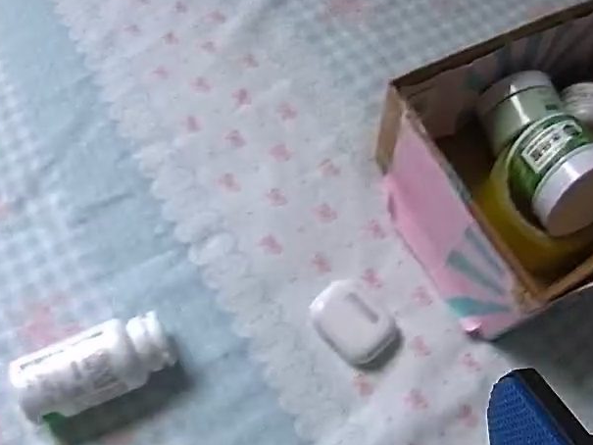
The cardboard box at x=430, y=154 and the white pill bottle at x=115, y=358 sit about 23 cm from each other.
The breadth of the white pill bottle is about 5 cm.
